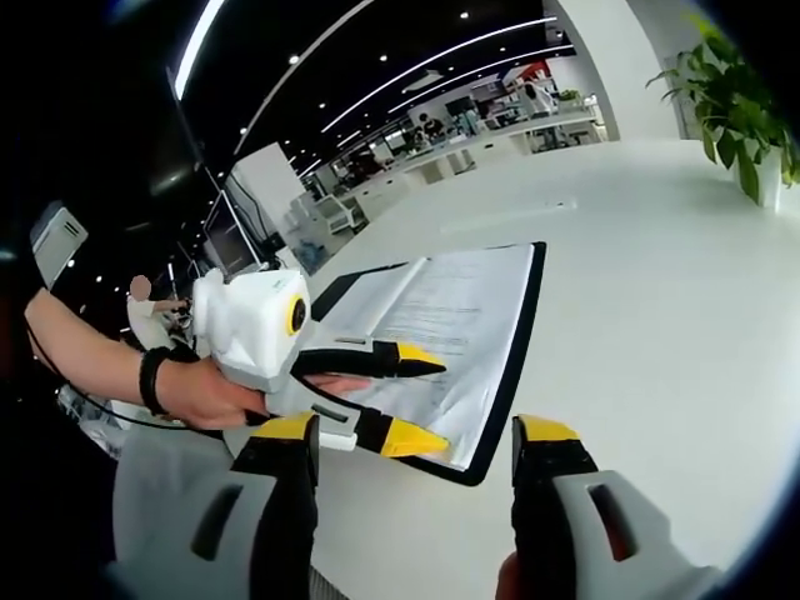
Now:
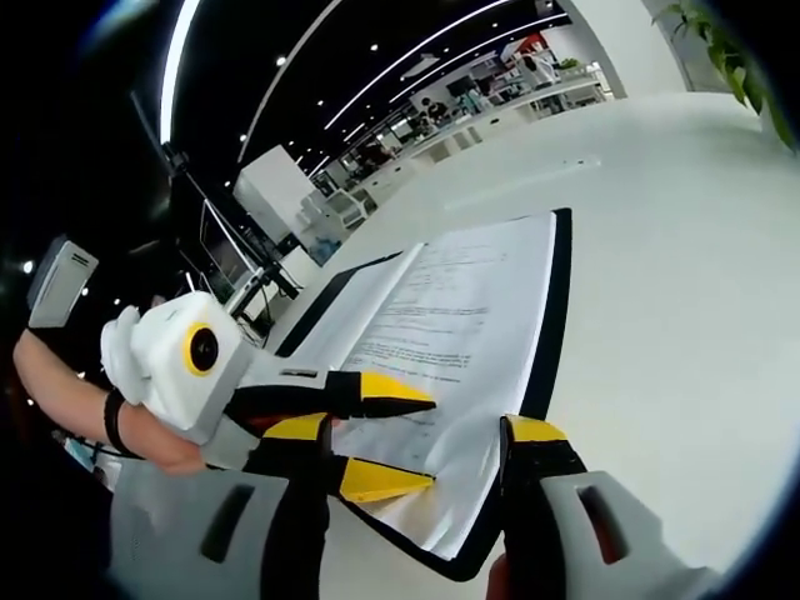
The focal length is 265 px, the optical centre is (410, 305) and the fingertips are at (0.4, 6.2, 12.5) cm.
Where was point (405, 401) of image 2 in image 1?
[427, 364]
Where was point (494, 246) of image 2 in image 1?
[485, 266]
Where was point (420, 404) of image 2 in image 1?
[436, 367]
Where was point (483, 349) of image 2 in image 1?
[477, 335]
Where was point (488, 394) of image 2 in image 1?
[481, 363]
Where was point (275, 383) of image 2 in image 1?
[332, 347]
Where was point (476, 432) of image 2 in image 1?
[475, 385]
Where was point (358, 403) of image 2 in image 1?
[394, 364]
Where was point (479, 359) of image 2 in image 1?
[475, 341]
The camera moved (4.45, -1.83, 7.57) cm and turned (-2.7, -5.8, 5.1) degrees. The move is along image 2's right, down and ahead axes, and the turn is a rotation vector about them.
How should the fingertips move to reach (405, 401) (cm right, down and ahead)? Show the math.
Same point in image 1: (427, 364)
Lens distortion: small
Corrected for the turn = (427, 364) rotated by (2.7, 5.8, -5.1) degrees = (459, 349)
Parallax in x = 459 - 405 = 54 px
Pixels from centre = 459 - 410 = 49 px
Depth = (focal length * move right - pixels from centre * move ahead) / parallax = (265 * 4.45 - 49 * 7.57) / 54 = (1179.25 - 370.93) / 54 = 808.32 / 54 = 15.0 cm
Right of the camera ≈ -0.3 cm
Down from the camera ≈ 5.7 cm
Offset = (right, down, depth) - fingertips = (-0.3, 5.7, 15.0) - (0.4, 6.2, 12.5) = (-0.7, -0.5, 2.5) cm
Between the fingers? no
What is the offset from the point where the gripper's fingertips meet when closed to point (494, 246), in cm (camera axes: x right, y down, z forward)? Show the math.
Same point in image 1: (485, 266)
Lens distortion: small
Corrected for the turn = (485, 266) rotated by (2.7, 5.8, -5.1) degrees = (511, 244)
Parallax in x = 511 - 494 = 17 px
Pixels from centre = 511 - 410 = 101 px
Depth = (focal length * move right - pixels from centre * move ahead) / parallax = (265 * 4.45 - 101 * 7.57) / 17 = (1179.25 - 764.57) / 17 = 414.68 / 17 = 24.4 cm
Right of the camera ≈ 8.2 cm
Down from the camera ≈ -5.8 cm
Offset = (right, down, depth) - fingertips = (8.2, -5.8, 24.4) - (0.4, 6.2, 12.5) = (7.8, -12.0, 11.9) cm
Between the fingers? no
